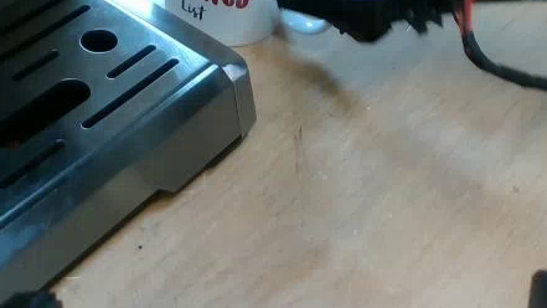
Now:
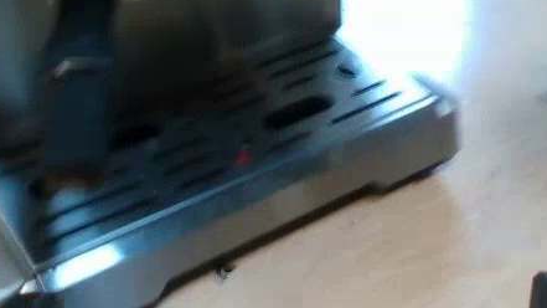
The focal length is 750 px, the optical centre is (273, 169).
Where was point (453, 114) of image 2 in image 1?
[243, 80]
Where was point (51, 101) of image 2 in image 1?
out of view
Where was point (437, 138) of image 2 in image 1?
[230, 115]
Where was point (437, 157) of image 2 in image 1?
[232, 137]
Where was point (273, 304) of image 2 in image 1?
out of view
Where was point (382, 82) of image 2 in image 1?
[148, 50]
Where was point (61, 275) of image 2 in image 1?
out of view
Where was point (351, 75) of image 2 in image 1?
[106, 44]
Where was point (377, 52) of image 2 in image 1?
[135, 6]
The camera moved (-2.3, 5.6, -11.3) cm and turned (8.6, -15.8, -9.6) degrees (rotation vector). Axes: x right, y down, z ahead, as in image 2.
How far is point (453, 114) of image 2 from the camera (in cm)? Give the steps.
In image 1: (243, 80)
Lens distortion: small
With the camera's turn undone = (243, 80) rotated by (-8.6, 15.8, 9.6) degrees = (458, 206)
Disparity in y = 206 - 114 = 92 px
Pixels from centre = 206 - 169 = 37 px
Depth = (focal length × move down - pixels from centre × move ahead) / disparity = (750 × 5.6 - 37 × (-11.3)) / 92 = (4200 - (-418.1)) / 92 = 4618.1 / 92 = 50.2 cm
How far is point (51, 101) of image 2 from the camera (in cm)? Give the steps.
In image 1: out of view, so can't triangulate
Estimated depth ≈ 25.7 cm
